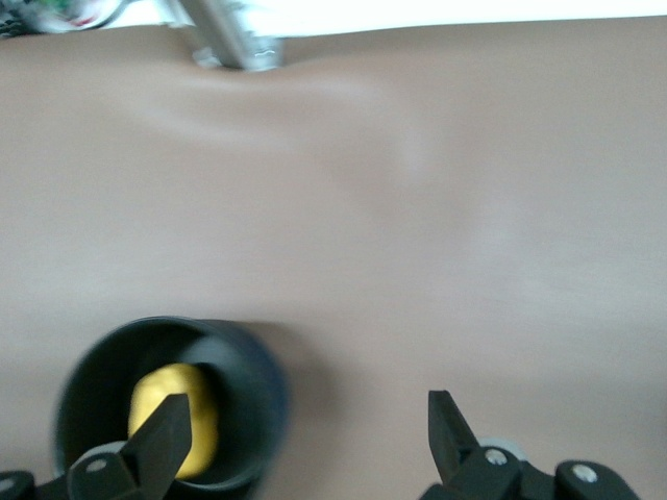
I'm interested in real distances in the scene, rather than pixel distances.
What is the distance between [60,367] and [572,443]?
0.480 m

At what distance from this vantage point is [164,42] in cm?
42.9

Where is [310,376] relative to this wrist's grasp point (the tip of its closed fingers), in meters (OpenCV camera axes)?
(-0.013, 0.055, 0.206)

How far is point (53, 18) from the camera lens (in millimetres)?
442

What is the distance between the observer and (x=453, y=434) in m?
0.116

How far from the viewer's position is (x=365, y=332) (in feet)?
1.211

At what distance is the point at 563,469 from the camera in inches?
3.80

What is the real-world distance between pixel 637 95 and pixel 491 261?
0.205 m

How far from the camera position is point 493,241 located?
36.6 cm

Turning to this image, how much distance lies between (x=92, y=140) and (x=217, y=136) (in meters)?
0.139

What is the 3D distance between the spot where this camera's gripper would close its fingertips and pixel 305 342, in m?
0.212

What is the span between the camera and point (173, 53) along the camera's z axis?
1.398 ft

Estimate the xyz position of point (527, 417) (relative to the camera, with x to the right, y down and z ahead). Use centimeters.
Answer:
(16.5, 14.3, 34.5)

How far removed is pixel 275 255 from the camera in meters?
0.387

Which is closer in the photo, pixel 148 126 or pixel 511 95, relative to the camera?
pixel 511 95

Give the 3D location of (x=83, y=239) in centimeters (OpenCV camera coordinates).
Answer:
(-25.9, -1.3, 41.1)

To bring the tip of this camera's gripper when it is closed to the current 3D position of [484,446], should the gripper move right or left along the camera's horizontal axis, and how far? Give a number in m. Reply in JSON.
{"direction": "right", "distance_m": 0.051}

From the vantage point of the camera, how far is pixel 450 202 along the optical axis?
375mm

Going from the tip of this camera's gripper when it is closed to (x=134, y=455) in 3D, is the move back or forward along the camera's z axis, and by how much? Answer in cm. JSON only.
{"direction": "back", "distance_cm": 5.1}

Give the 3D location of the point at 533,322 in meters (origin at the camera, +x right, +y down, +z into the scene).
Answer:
(0.174, 0.062, 0.354)

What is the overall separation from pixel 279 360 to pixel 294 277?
0.257 ft

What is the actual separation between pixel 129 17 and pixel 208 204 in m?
0.233

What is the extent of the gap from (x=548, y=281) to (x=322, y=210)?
215mm

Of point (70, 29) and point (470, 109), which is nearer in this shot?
point (470, 109)

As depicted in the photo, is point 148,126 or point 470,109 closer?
point 470,109
